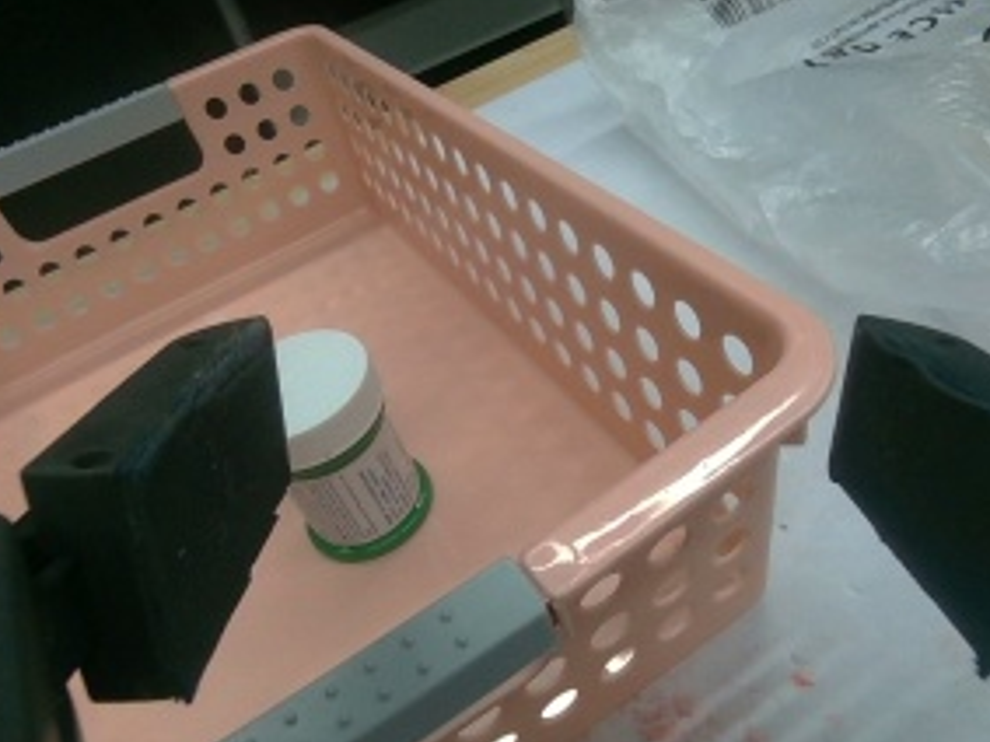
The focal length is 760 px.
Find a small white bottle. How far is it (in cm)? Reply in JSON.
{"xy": [358, 488], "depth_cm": 19.9}
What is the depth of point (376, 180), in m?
0.323
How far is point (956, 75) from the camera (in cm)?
27.8
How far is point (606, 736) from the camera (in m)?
0.167
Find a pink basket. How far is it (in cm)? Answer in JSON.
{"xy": [606, 372], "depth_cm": 20.8}
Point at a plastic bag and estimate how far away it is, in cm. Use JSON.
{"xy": [981, 162], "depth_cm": 28.1}
